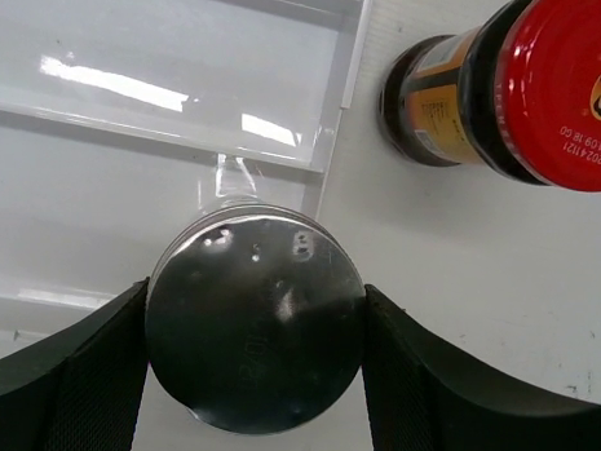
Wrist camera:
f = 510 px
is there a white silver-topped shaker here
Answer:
yes
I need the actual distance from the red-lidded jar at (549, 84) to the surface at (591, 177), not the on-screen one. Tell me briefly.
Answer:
From the red-lidded jar at (549, 84) to the surface at (591, 177) it is 3.2 cm.
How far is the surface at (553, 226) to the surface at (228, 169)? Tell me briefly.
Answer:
The estimated distance from the surface at (228, 169) to the surface at (553, 226) is 19.7 cm.
